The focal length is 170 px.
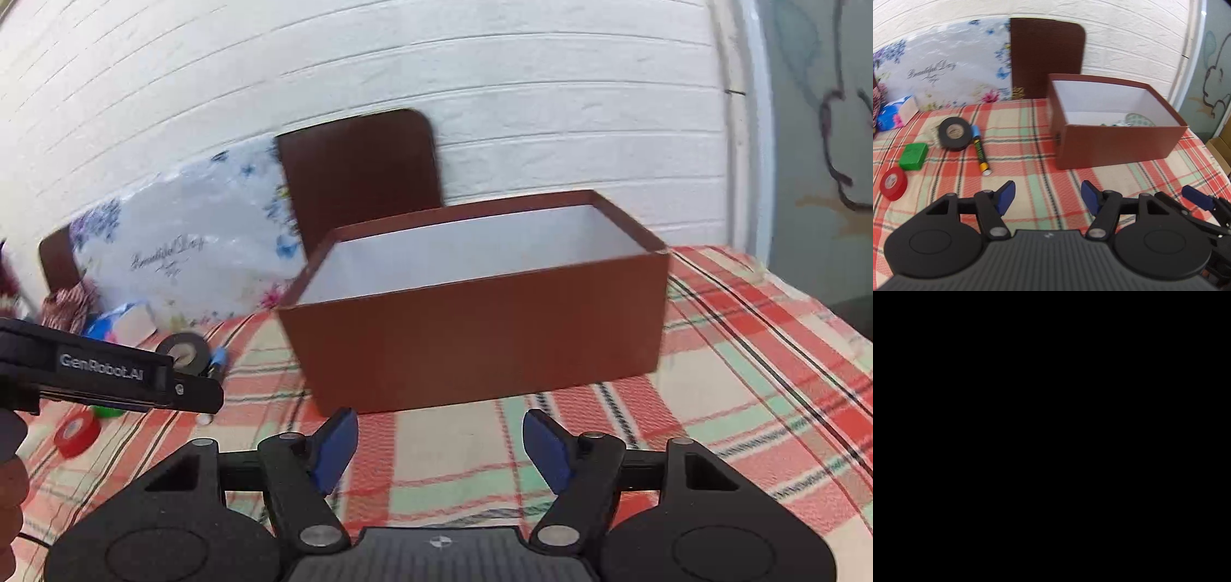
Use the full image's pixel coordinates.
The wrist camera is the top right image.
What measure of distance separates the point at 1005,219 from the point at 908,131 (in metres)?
0.365

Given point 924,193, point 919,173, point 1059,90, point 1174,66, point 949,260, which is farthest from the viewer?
point 1174,66

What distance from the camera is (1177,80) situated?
1.754ft

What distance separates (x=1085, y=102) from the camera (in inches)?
15.90

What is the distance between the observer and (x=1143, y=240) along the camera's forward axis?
0.049 m

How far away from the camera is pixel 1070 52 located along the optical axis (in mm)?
417

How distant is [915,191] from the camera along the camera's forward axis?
220 mm

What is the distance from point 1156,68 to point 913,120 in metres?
0.872

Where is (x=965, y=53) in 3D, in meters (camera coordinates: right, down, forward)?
(-0.215, -0.241, 0.356)

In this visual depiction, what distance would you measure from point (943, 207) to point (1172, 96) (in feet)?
2.817

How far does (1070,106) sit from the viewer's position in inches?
16.04

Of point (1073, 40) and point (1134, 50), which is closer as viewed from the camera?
point (1073, 40)

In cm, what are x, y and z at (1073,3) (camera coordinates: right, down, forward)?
(7.3, -38.7, 33.5)

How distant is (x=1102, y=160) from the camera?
289 mm

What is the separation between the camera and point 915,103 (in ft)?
1.289

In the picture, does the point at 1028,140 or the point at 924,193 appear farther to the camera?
the point at 1028,140

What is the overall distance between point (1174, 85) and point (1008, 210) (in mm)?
802
